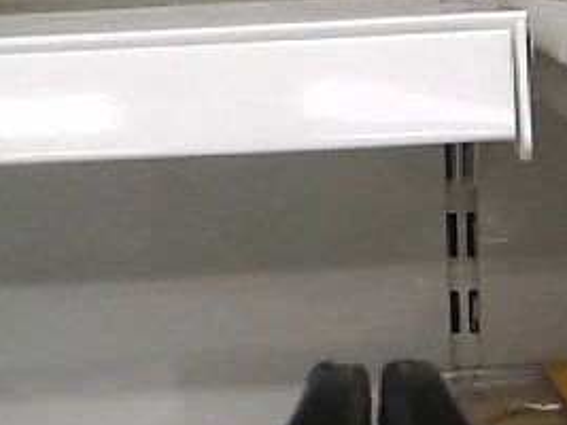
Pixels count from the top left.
Operator: Is the distance from the camera to pixel (179, 69) smaller than the distance from the camera to pixel (49, 7)?
Robot: yes
Operator: Next: pixel (107, 375) or pixel (124, 132), which is closer to the camera? Reply in plain English.
Robot: Of the two, pixel (107, 375) and pixel (124, 132), the one nearest the camera is pixel (124, 132).
Operator: Is pixel (94, 49) more in the foreground than pixel (204, 266)?
Robot: yes
Operator: how far pixel (94, 49) from pixel (266, 234)
(Unit: meters) A rough figure will do. Reply in plain English.
Robot: The Euclidean distance from pixel (94, 49) to pixel (266, 234) measures 0.35 m.
